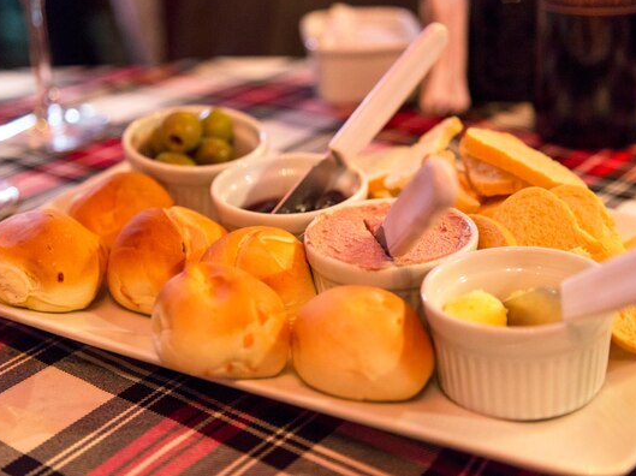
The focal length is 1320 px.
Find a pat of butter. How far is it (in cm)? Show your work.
Position in the image: (477, 308)
Edge pixels: (446, 303), (506, 313)
Size in the image = √((506 - 446)² + (313 - 303)²) = 61 px
Physical size ≈ 2.3 cm
Distance = focal length · physical size / size in the image = 1320 · 2.3 / 61 = 49.8 cm
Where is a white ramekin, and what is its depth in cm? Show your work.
Position in the image: (513, 350)
Edge pixels: (439, 266), (583, 405)
Size in the image = √((583 - 439)² + (405 - 266)²) = 200 px
Physical size ≈ 7.3 cm
Distance = focal length · physical size / size in the image = 1320 · 7.3 / 200 = 48.2 cm
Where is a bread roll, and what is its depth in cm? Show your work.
Position in the image: (362, 345)
Edge pixels: (293, 326), (433, 366)
Size in the image = √((433 - 293)² + (366 - 326)²) = 146 px
Physical size ≈ 5.4 cm
Distance = focal length · physical size / size in the image = 1320 · 5.4 / 146 = 48.8 cm
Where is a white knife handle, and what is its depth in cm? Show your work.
Position in the image: (391, 91)
Edge pixels: (339, 153), (445, 27)
Size in the image = √((445 - 339)² + (153 - 27)²) = 165 px
Physical size ≈ 7.6 cm
Distance = focal length · physical size / size in the image = 1320 · 7.6 / 165 = 60.8 cm
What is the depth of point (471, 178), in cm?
62.3
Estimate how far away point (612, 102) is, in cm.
76.9
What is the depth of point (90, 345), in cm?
55.9
